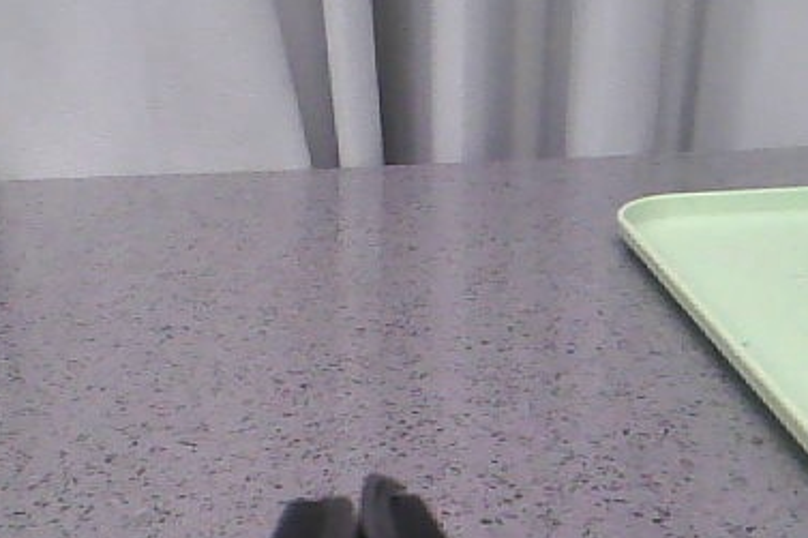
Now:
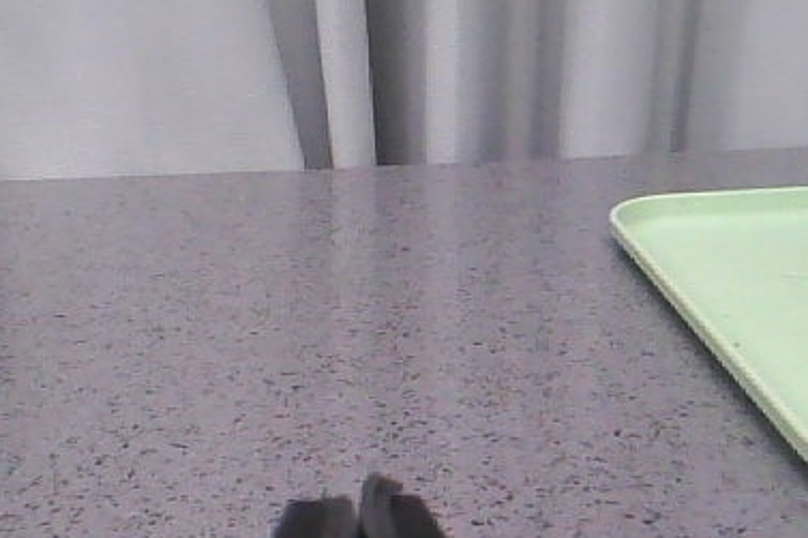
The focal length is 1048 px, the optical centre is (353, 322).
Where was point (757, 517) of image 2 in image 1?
[766, 516]
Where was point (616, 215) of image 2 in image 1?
[623, 214]
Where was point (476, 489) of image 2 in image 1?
[485, 488]
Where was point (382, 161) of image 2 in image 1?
[389, 161]
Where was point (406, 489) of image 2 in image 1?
[409, 488]
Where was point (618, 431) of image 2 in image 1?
[626, 430]
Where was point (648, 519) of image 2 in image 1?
[657, 518]
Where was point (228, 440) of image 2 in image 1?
[236, 438]
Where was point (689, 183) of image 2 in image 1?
[695, 183]
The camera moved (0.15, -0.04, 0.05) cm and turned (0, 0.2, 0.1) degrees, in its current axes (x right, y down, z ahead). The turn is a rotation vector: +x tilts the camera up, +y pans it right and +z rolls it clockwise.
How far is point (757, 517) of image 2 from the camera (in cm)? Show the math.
In image 1: (766, 516)
Lens distortion: small
With the camera's turn undone = (766, 516) rotated by (0, -0.2, -0.1) degrees = (762, 515)
Shift in x = 762 - 757 = 5 px, too small to triangulate
Depth by eye ~ 27.7 cm
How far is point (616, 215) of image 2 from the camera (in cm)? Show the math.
In image 1: (623, 214)
Lens distortion: small
With the camera's turn undone = (623, 214) rotated by (0, -0.2, -0.1) degrees = (619, 214)
Shift in x = 619 - 616 = 3 px, too small to triangulate
Depth by eye ~ 48.2 cm
